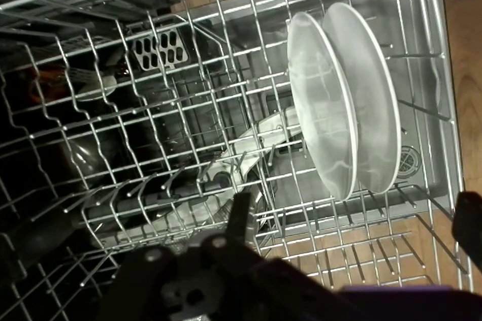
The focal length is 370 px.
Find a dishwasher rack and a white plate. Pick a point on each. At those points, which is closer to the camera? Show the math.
Dishwasher rack: at (129, 120), depth: about 50.7 cm
White plate: at (307, 79), depth: about 42.9 cm
Depths: 42.9 < 50.7
Closer: white plate
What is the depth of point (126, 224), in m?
0.549
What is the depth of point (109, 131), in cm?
53.2
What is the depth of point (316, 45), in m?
0.358
